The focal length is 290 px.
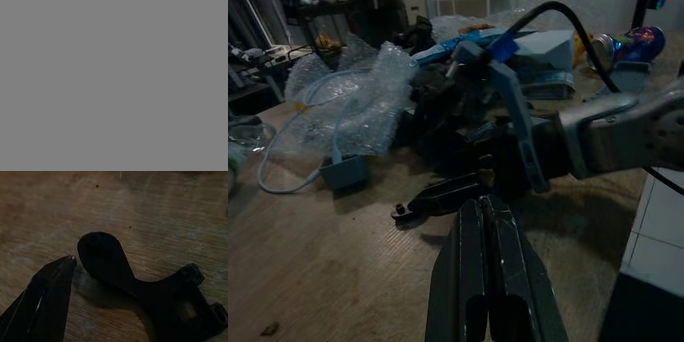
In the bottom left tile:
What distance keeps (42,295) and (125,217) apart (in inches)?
3.20

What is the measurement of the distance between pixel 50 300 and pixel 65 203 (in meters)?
0.100

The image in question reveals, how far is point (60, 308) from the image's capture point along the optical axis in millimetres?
94

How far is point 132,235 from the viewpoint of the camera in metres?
0.143

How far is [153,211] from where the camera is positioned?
0.148 metres

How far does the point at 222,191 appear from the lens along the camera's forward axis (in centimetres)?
13.9

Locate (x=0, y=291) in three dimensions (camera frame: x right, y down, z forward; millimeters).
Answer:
(-55, 17, 148)

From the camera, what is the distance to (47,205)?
177 mm

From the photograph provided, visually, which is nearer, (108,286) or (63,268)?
(63,268)

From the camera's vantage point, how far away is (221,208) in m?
0.134

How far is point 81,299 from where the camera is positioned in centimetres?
12.6

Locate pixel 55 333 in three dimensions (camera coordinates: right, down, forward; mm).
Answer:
(-17, 22, 89)

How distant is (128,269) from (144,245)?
0.068 ft

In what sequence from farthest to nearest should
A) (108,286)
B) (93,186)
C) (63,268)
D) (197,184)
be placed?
(93,186) > (197,184) > (108,286) > (63,268)

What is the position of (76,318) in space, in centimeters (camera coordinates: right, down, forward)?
(-1.5, 2.5, 12.2)

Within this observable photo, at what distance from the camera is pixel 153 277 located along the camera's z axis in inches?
4.85

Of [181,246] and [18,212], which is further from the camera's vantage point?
[18,212]

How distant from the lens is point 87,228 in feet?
0.511

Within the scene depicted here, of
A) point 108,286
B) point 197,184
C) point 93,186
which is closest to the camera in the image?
point 108,286

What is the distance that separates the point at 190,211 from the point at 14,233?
101 mm

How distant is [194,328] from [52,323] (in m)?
0.044

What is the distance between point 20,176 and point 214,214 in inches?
5.49

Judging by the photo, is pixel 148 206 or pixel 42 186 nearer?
pixel 148 206
